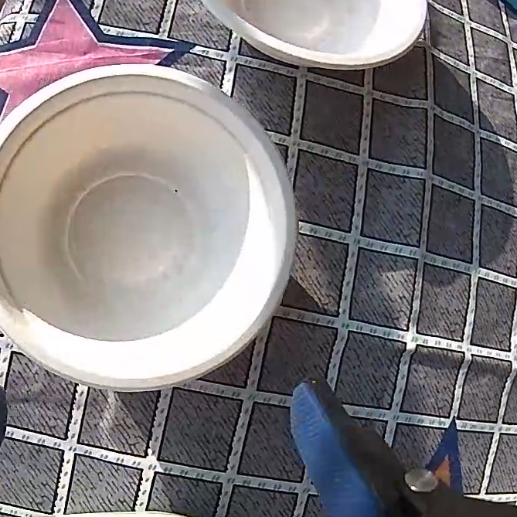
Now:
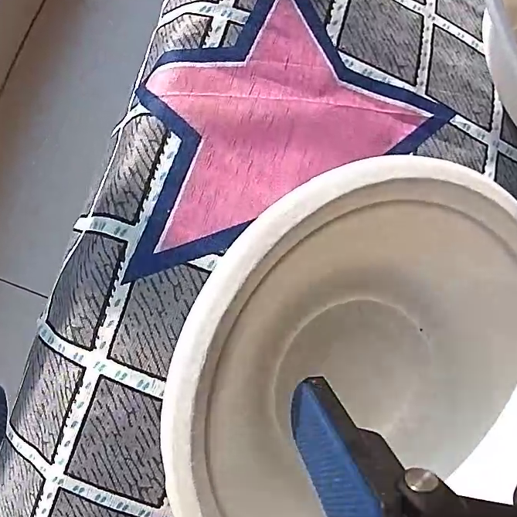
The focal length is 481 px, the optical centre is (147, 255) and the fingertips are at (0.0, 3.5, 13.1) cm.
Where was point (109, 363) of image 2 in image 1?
out of view
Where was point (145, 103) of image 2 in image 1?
out of view
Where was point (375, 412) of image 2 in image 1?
[152, 254]
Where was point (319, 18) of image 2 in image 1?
[85, 7]
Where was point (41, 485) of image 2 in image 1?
out of view
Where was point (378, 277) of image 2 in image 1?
[127, 155]
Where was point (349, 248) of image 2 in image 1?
[88, 138]
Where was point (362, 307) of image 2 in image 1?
[123, 180]
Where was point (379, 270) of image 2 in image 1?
[126, 151]
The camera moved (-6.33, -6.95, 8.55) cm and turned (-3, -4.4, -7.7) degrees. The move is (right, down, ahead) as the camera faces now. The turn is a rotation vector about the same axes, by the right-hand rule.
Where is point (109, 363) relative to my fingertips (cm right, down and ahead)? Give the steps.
In image 1: out of view, so can't triangulate
Depth ≈ 16.3 cm
Right of the camera = (x − centre x) × depth / focal length = (109 − 147) × 16.3 / 481 = -1.3 cm
Down from the camera = (y − centre y) × depth / focal length = (363 − 255) × 16.3 / 481 = 3.7 cm
Offset = (right, down, depth) − fingertips = (-1.3, 3.7, 16.3) − (0.0, 3.5, 13.1) = (-1.3, 0.2, 3.2) cm
Between the fingers? no
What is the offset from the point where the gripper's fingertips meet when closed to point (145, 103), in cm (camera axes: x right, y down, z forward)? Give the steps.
In image 1: out of view, so can't triangulate
Depth ≈ 16.8 cm
Right of the camera ≈ -0.1 cm
Down from the camera ≈ -5.5 cm
Offset = (right, down, depth) − fingertips = (-0.1, -5.5, 16.8) − (0.0, 3.5, 13.1) = (-0.1, -9.0, 3.7) cm
Between the fingers? no
